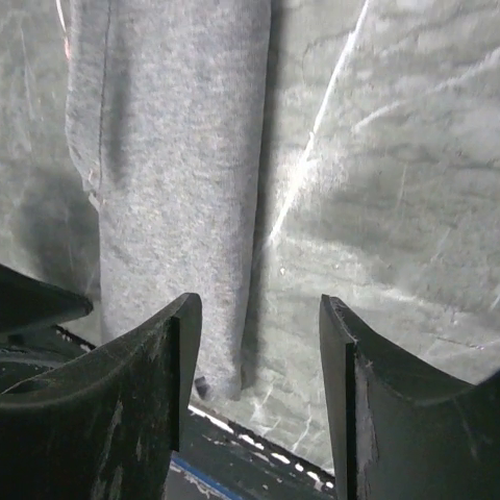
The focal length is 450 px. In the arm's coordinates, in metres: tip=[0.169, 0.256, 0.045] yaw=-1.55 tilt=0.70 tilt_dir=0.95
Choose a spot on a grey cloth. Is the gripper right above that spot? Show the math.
Grey cloth: at (167, 82)
Where the gripper would land: (312, 262)
Error right in the picture ≈ -0.066 m
Error up in the picture ≈ 0.062 m
Picture right, in the arm's axes = (cos(yaw), sin(yaw)) = (cos(-1.55), sin(-1.55)) = (0.021, -1.000)
Picture up, in the arm's axes = (-sin(yaw), cos(yaw)) = (1.000, 0.021)
Move = error right × picture right + error up × picture up = -0.066 × (0.021, -1.000) + 0.062 × (1.000, 0.021) = (0.061, 0.067) m
New position = tip + move = (0.169, 0.256) + (0.061, 0.067) = (0.230, 0.323) m
Length of the move = √(0.061² + 0.067²) = 0.091 m
Lined up (within 0.02 m)? 0.091 ≥ 0.02, so no
